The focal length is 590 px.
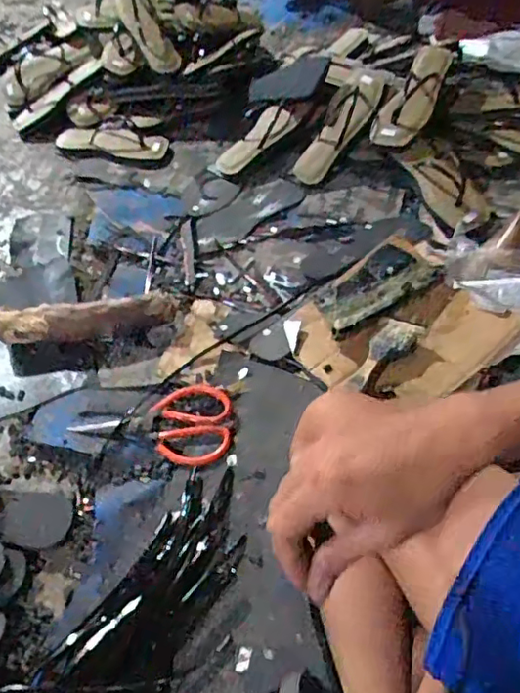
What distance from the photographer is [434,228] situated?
3.288 feet

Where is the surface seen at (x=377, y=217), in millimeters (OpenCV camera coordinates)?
(200, -217, 1024)

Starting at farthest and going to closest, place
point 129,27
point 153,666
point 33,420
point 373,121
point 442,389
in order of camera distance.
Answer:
point 129,27 → point 373,121 → point 33,420 → point 442,389 → point 153,666

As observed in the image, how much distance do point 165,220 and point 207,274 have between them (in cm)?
15.8

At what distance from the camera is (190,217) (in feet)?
3.438

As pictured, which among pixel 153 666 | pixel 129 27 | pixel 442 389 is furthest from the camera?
pixel 129 27

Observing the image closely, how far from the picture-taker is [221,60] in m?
1.265

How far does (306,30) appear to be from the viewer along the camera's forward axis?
147.4 centimetres

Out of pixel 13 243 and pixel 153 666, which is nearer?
pixel 153 666

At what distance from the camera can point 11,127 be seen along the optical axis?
4.169ft

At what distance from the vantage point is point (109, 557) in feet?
2.136

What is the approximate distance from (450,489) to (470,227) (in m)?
0.717

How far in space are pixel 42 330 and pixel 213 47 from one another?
2.552 ft

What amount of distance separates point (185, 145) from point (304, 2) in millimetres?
681

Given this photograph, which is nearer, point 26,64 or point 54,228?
point 54,228

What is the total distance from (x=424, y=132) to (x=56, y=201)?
0.669 meters

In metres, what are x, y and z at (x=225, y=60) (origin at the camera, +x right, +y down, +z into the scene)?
(-0.073, -0.590, 1.263)

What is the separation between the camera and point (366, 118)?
41.34 inches

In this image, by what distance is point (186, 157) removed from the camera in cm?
117.5

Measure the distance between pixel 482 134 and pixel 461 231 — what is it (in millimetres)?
230

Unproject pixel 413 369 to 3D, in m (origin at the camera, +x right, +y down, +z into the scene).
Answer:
(0.172, 0.028, 0.661)

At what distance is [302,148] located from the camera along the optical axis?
109.2 cm

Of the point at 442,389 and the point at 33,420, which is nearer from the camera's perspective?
the point at 442,389
